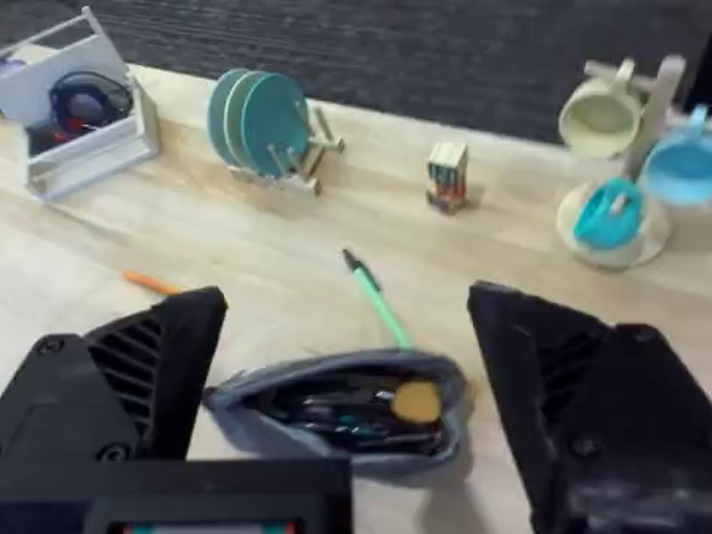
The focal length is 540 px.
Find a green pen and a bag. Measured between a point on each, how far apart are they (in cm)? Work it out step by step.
Green pen: at (364, 279), depth ≈ 56.5 cm
Bag: at (258, 435), depth ≈ 45.5 cm
Offset across the image ≈ 15.7 cm
Depth offset = 56.5 − 45.5 = 11.0 cm
Distance = √(offset across the image² + depth offset²) = √(15.7² + 11.0²) = 19.2 cm
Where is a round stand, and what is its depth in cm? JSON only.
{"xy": [619, 258], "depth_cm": 50.8}
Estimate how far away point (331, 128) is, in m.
0.69
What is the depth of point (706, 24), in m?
1.70
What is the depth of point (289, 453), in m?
0.45
